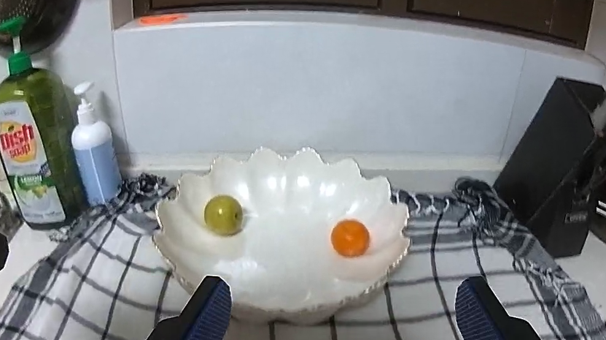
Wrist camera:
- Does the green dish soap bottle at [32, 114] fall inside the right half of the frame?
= no
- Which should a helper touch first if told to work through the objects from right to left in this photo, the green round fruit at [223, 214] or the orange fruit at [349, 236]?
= the orange fruit
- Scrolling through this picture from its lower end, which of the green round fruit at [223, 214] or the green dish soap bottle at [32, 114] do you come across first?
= the green round fruit
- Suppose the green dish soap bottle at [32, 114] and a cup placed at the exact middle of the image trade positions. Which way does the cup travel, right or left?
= left
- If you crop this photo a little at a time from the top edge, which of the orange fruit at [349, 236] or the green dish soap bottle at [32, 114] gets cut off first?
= the green dish soap bottle
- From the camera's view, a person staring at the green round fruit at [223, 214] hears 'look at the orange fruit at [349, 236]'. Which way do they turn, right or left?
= right
